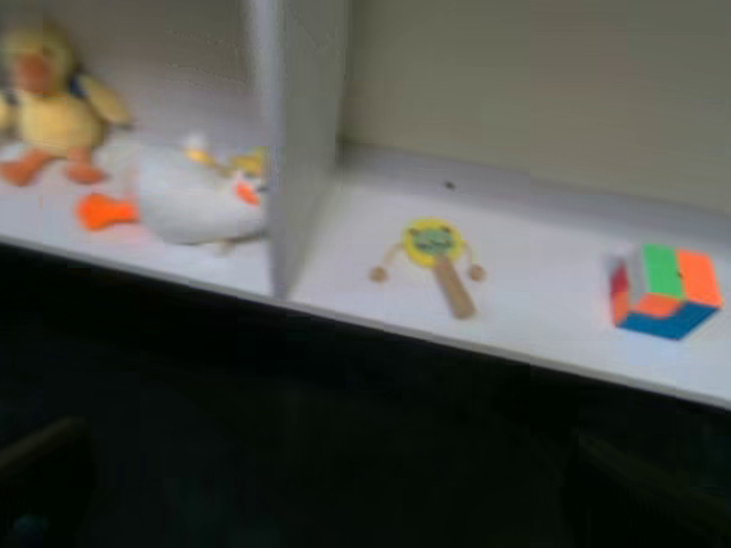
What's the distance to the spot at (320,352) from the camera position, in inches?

18.3 in.

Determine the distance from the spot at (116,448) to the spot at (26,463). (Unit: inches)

14.7 in.

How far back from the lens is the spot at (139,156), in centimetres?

37.6 cm.

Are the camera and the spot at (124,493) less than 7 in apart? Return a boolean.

False

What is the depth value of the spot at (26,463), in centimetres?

7.4 cm.

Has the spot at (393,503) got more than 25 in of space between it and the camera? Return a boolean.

False

